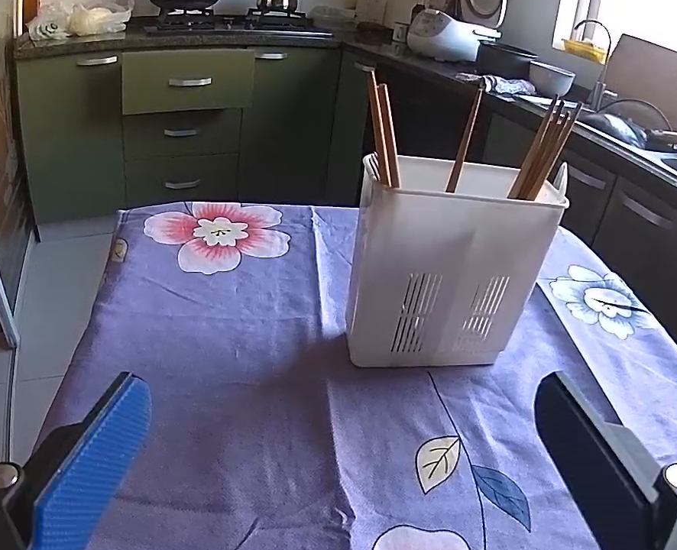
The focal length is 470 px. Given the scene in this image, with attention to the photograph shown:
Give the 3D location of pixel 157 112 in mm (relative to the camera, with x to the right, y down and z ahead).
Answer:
(-672, -594, 1578)

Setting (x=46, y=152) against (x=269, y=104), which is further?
(x=269, y=104)

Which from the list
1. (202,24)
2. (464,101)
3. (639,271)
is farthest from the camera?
(202,24)

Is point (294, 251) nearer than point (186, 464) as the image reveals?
No

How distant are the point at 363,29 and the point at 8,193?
71.31 inches

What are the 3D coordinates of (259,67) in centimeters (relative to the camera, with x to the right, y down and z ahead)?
(-30.2, -78.3, 164.5)

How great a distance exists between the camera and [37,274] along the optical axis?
150.0 centimetres

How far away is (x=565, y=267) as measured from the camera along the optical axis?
1.803ft

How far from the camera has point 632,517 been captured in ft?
0.207

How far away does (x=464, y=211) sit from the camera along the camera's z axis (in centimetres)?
29.2

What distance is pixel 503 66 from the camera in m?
1.301

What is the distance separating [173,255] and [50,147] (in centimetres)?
141.2

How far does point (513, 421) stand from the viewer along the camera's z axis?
33.8cm

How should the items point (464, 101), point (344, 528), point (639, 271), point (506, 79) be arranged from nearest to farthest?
point (344, 528) < point (639, 271) < point (464, 101) < point (506, 79)

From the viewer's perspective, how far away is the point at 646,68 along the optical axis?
1134mm

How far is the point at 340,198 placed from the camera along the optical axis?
1.990 metres

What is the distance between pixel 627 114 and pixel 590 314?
1.038m

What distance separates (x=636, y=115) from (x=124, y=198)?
6.075 feet

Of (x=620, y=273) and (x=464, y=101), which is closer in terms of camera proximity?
(x=620, y=273)

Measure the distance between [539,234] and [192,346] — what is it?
0.280 metres

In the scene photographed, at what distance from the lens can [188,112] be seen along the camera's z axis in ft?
5.354

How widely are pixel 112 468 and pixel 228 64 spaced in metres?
1.649

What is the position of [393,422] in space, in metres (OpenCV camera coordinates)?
(0.040, 0.107, 0.329)
